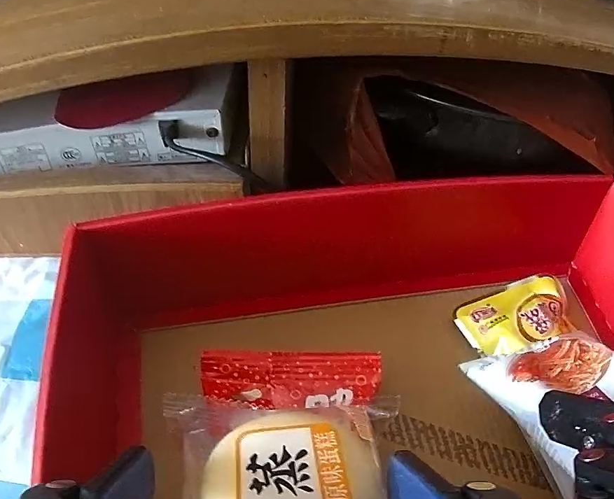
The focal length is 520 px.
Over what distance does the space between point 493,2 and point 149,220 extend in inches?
8.73

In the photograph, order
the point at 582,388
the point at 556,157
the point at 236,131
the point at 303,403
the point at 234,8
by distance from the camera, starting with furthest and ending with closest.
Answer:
the point at 556,157 > the point at 236,131 > the point at 234,8 > the point at 303,403 > the point at 582,388

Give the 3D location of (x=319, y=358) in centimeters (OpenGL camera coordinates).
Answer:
(0.6, -4.6, -22.0)

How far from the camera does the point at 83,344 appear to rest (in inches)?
7.62

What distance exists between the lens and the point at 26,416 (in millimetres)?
218

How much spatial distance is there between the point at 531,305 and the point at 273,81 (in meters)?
0.178

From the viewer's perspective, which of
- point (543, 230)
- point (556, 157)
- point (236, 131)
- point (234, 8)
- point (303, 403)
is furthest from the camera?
point (556, 157)

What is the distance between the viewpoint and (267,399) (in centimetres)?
20.9

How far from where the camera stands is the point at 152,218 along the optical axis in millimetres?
219

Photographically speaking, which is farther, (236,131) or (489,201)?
(236,131)

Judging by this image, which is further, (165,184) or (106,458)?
(165,184)

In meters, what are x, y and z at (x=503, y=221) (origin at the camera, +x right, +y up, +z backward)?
(0.101, 0.017, -0.257)

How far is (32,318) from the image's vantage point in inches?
10.28

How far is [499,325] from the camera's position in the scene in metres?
0.242

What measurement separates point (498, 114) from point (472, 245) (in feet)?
0.452

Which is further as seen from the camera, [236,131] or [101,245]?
[236,131]

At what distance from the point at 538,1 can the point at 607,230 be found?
146mm

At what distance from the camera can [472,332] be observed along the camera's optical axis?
0.246 m

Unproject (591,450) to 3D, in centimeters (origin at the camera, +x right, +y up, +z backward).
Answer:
(7.6, -4.9, -11.4)

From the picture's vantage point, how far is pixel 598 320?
261 mm

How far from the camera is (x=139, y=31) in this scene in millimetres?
222

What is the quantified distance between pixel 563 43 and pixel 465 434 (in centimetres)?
20.3

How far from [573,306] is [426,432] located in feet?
0.395
